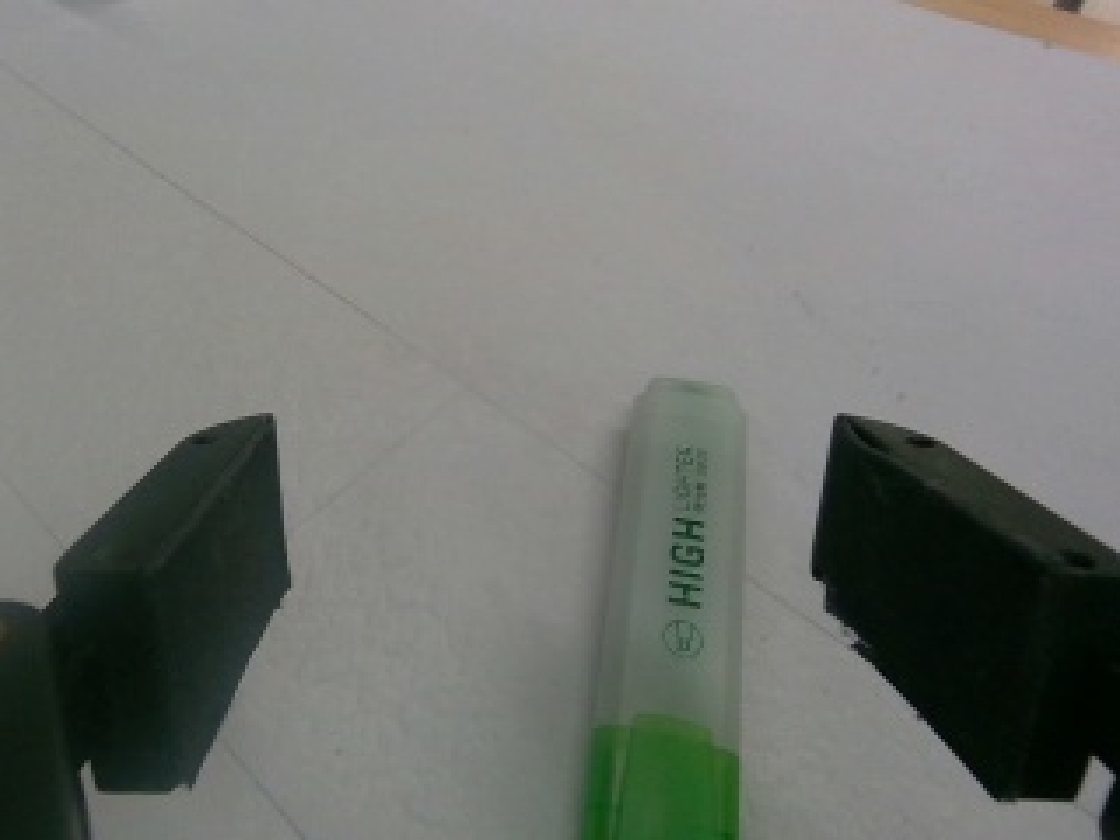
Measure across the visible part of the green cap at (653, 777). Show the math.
Physical size ~ 2.4 cm
Opposite edges: (589, 777), (736, 777)
Apparent size = 736 - 589 = 147 px
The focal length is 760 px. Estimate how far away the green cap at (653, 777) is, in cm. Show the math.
Depth = focal length * physical size / apparent size = 760 * 2.4 / 147 = 12.4 cm
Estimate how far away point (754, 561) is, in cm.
16.4
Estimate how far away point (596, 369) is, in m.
0.198
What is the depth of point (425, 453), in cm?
18.0
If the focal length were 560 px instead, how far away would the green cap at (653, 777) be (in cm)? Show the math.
Depth = focal length * physical size / apparent size = 560 * 2.4 / 147 = 9.1 cm
